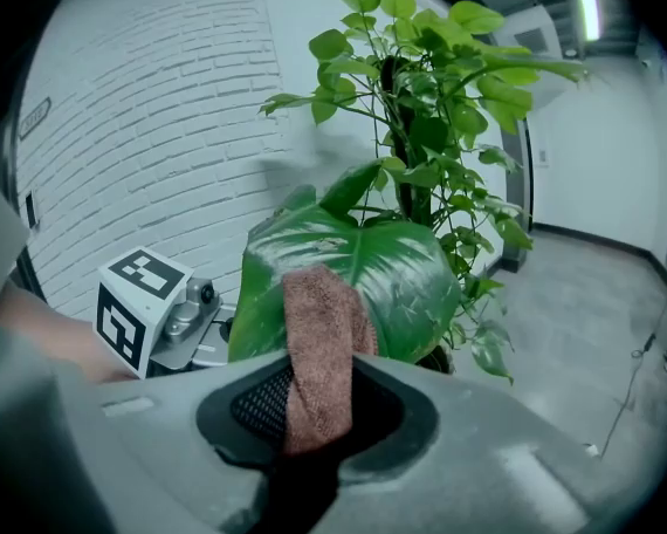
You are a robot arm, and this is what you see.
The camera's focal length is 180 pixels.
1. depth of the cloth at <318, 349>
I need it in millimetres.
About 89 millimeters
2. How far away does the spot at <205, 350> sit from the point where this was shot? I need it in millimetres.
About 110 millimeters
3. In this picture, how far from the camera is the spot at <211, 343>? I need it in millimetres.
About 119 millimeters
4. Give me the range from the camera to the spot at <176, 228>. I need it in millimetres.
About 458 millimeters
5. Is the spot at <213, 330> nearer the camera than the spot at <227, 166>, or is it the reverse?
The spot at <213, 330>
